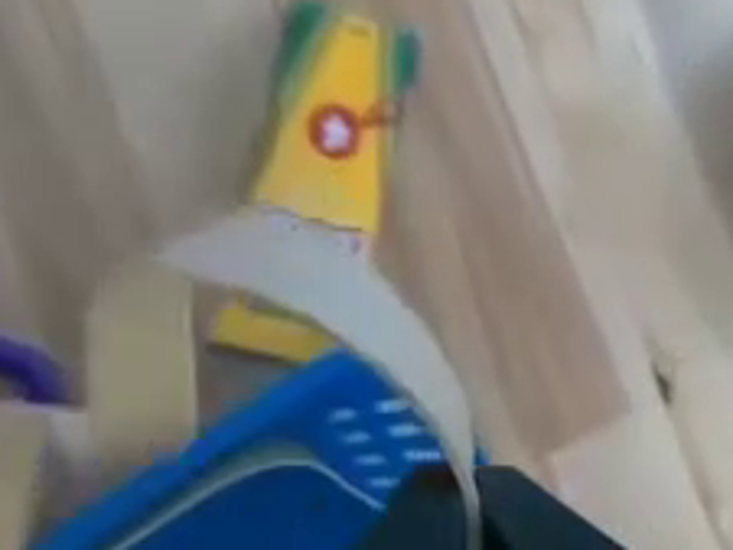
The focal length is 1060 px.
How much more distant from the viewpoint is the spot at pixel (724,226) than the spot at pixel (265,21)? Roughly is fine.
Approx. 5 centimetres.
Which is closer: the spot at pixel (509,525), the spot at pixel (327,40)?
The spot at pixel (509,525).
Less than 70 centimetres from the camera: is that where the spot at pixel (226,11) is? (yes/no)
Yes.
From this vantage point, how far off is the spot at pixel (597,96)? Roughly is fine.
Approx. 33 centimetres.
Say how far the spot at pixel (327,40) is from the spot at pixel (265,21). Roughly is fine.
Approx. 2 centimetres.
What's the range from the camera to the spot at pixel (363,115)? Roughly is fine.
Approx. 28 centimetres.
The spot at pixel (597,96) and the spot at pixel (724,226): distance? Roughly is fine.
Approx. 6 centimetres.
